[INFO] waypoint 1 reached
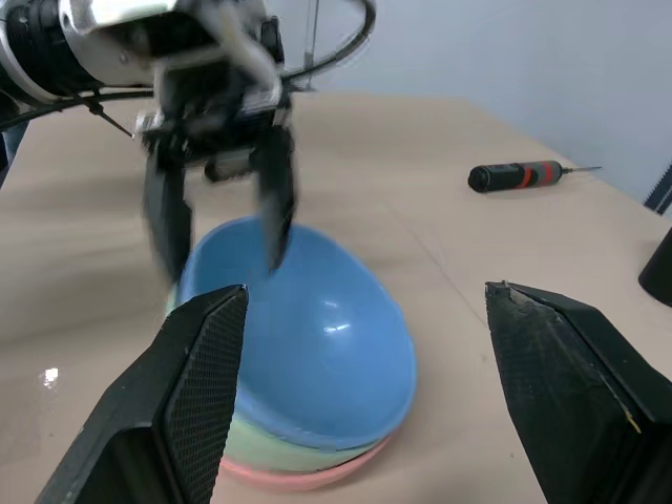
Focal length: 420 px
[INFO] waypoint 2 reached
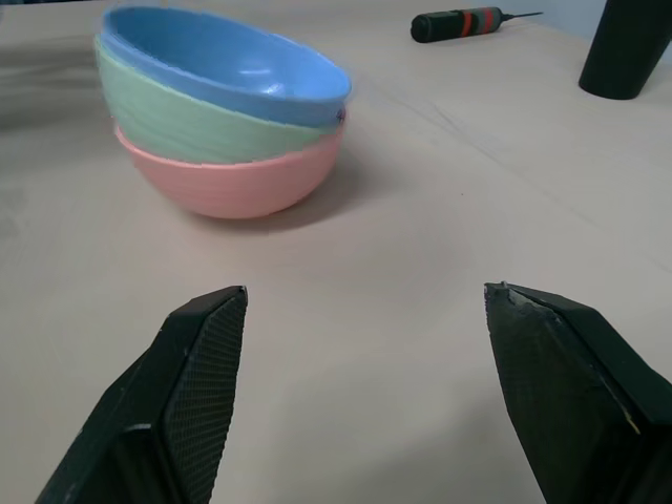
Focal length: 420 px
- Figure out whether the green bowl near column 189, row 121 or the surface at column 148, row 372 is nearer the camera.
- The surface at column 148, row 372
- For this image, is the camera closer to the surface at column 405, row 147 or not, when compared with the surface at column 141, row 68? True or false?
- False
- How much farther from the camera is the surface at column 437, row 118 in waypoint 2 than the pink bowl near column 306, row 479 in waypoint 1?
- 18.3 cm
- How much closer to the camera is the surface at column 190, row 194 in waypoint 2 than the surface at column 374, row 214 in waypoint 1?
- 25.2 cm
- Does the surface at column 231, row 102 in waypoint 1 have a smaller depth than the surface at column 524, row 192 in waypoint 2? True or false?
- True
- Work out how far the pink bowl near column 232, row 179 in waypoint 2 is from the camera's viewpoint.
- 20.2 cm
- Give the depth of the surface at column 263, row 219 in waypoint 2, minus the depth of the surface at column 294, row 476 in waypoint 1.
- 6.6 cm
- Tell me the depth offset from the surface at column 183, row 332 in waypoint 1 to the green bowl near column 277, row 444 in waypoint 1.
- 9.4 cm
